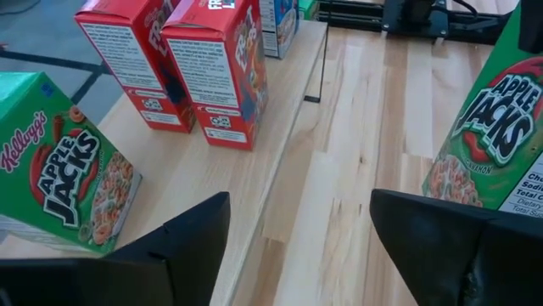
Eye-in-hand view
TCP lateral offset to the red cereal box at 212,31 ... 4.7 centimeters to the left
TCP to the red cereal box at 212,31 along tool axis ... 8.0 centimeters
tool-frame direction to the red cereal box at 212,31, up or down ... up
